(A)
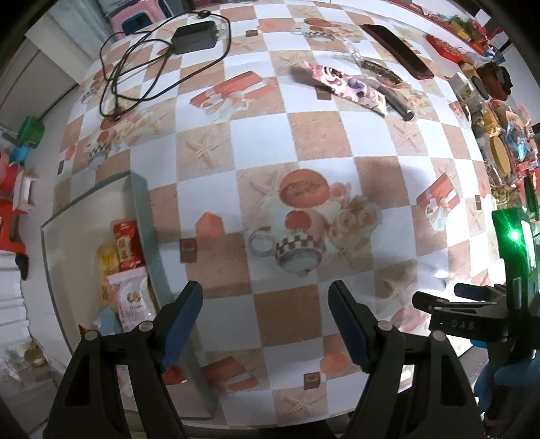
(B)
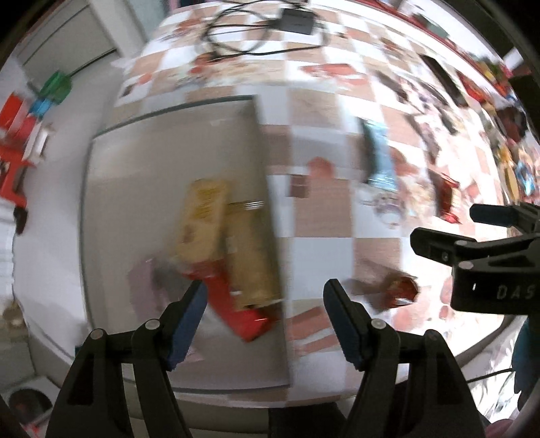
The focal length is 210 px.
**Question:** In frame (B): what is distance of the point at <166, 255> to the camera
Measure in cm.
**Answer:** 18.5 centimetres

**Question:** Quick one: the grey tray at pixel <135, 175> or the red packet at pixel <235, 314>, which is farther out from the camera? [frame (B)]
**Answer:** the grey tray

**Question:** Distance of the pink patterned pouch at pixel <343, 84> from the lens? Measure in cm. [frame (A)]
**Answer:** 20.0 centimetres

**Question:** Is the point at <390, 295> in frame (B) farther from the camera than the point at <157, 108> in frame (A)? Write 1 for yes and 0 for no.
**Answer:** 0

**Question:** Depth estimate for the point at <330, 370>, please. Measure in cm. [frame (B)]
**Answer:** 18.0 centimetres

